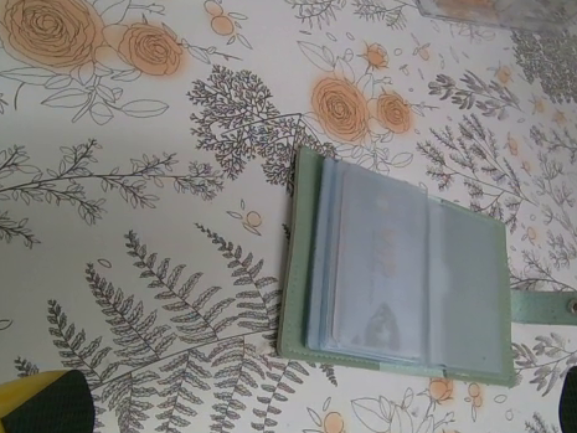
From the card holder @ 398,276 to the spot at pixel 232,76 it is 5.2 inches.
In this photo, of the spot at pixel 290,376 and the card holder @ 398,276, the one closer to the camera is the spot at pixel 290,376.
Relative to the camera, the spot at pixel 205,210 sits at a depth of 8.5 inches.
